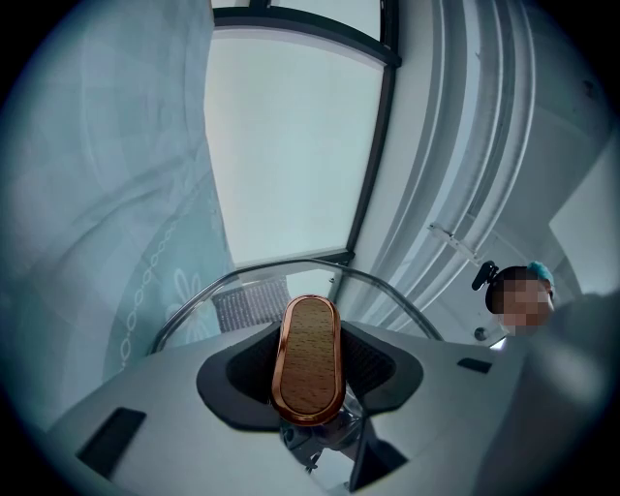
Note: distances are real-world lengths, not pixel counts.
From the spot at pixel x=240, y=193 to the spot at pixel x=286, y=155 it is 0.363 m.
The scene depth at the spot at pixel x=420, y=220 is 0.980 m.
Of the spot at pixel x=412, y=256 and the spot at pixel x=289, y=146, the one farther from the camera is the spot at pixel x=412, y=256.
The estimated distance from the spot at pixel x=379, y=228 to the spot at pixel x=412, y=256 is 0.382 m.
